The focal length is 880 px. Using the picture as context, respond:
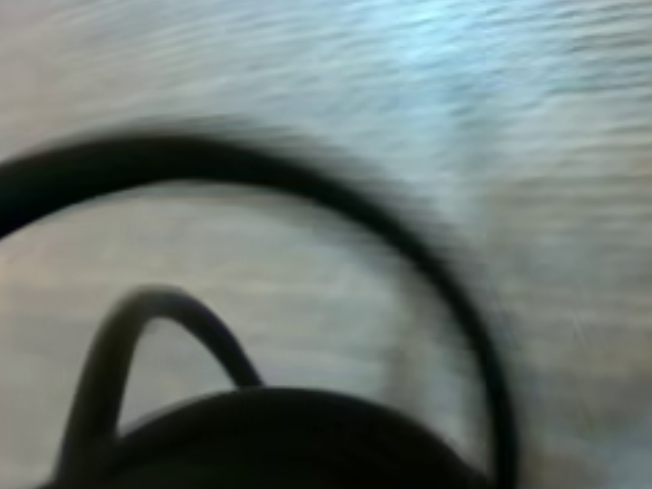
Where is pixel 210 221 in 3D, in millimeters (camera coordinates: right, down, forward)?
(-28, -6, 230)

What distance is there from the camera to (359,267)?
19.9cm

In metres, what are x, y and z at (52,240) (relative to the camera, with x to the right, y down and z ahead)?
(-0.080, -0.001, 0.283)

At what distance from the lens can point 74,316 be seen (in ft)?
0.940

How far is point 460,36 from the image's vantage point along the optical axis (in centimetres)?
16.5

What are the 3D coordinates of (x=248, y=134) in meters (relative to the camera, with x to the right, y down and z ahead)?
(-0.017, -0.026, 0.212)

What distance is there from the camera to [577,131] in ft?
0.503

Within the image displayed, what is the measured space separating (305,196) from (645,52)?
0.088m

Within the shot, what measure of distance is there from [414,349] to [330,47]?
0.222 ft

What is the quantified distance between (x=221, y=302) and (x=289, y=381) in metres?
0.028

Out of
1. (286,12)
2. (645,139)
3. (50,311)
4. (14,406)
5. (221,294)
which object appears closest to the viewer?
(645,139)

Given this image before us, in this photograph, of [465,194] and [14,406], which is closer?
[465,194]

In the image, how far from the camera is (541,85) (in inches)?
6.13

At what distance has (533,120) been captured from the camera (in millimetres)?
159

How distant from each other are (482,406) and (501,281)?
0.098 feet

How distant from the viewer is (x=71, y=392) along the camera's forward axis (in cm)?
30.1

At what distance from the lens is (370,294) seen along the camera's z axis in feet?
0.653

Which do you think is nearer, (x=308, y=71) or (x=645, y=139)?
(x=645, y=139)

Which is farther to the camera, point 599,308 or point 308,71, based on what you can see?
point 308,71

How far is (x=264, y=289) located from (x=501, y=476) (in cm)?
7.4

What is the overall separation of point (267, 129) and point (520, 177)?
0.220ft

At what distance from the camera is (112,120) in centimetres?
24.6

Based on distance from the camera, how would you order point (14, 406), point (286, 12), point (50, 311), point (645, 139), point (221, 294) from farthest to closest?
1. point (14, 406)
2. point (50, 311)
3. point (221, 294)
4. point (286, 12)
5. point (645, 139)
